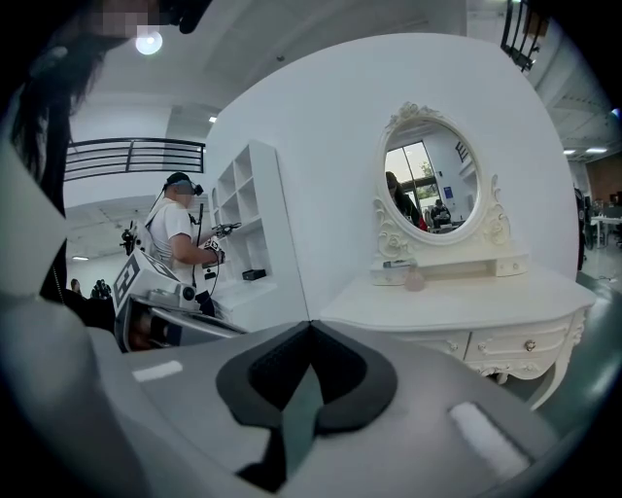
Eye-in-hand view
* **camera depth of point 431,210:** 57.7 cm
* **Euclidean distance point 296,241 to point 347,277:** 47.9 cm
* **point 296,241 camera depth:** 114.4 cm
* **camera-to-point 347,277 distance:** 90.6 cm
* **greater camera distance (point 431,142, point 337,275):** point 337,275
